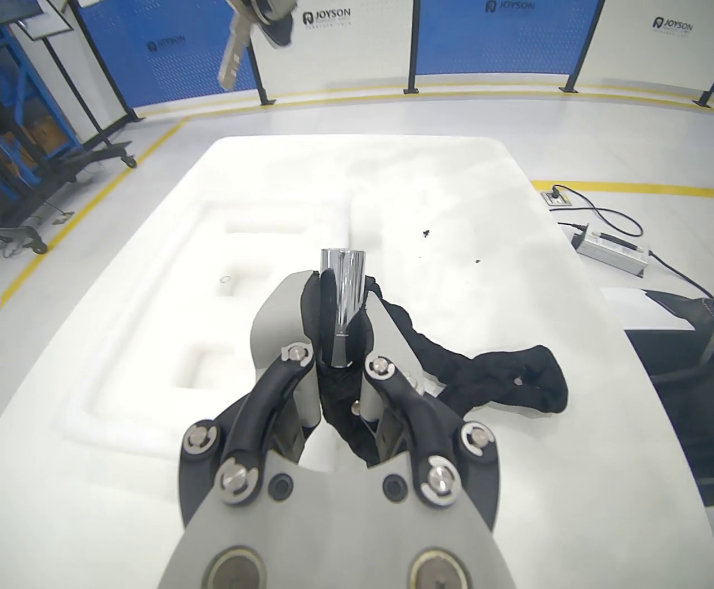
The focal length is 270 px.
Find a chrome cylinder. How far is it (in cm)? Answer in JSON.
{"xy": [341, 266], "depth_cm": 10.6}
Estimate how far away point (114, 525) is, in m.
0.169
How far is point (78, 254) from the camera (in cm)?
137.1
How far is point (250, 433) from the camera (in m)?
0.066
